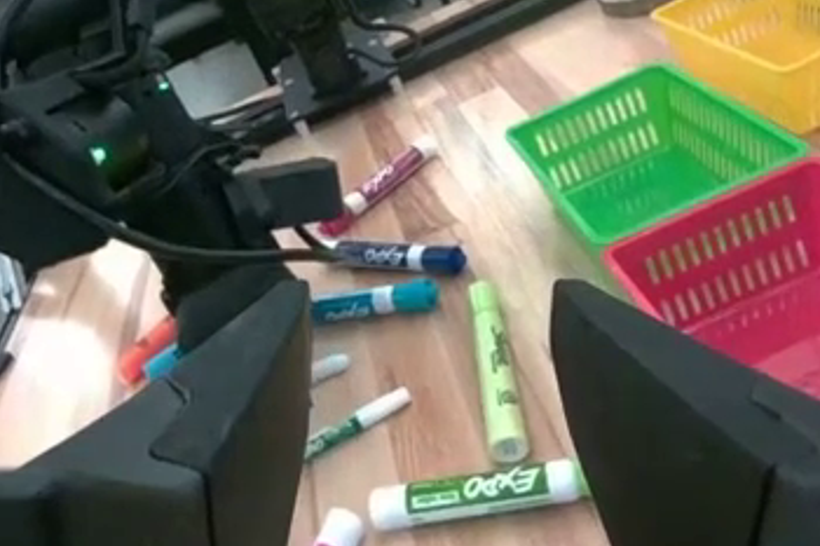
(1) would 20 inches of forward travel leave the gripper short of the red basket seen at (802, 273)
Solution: no
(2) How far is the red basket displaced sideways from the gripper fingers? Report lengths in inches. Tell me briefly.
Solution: Should be 8.1 inches right.
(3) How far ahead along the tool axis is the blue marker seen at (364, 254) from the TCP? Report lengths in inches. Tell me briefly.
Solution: 14.7 inches along the approach axis.
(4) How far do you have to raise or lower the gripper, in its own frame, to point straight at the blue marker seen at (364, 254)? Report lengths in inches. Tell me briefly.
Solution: The gripper should go 7.0 inches down.
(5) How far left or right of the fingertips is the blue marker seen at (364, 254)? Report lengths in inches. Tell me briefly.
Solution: Roughly 0.3 inches left.
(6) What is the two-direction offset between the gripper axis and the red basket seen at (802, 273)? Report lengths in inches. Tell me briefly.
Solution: It's 8.1 inches right and 4.6 inches down.
